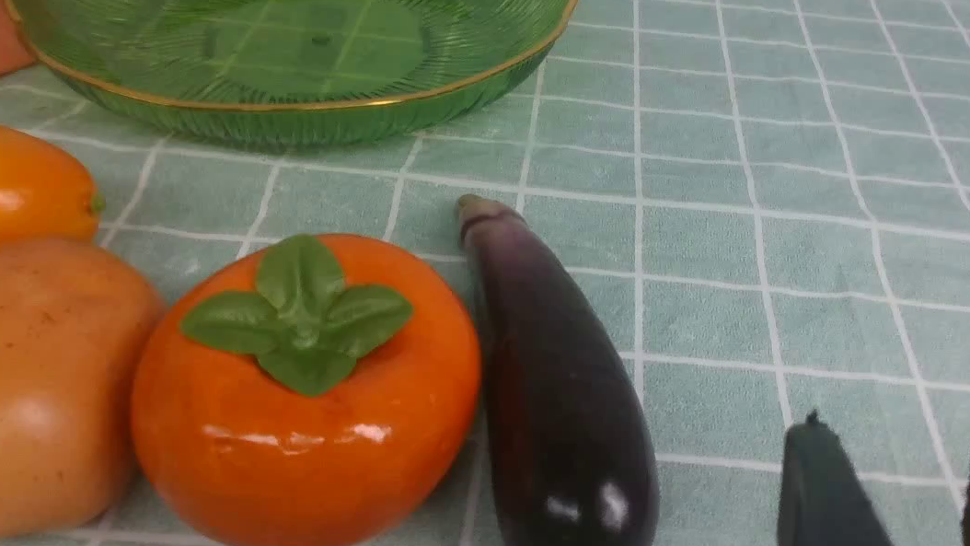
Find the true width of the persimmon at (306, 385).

About 3.2 inches

